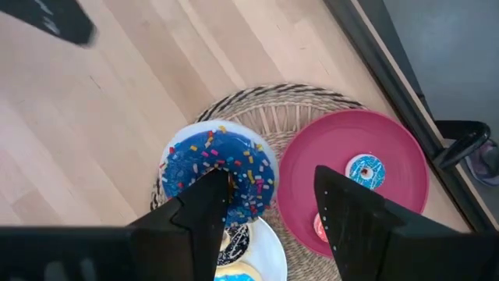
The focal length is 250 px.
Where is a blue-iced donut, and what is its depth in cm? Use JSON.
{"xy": [364, 170], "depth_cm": 32.5}
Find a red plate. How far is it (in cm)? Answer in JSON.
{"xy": [354, 132], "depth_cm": 32.9}
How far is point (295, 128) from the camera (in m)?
0.34
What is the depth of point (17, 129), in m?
0.35
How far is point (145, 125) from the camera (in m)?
0.35
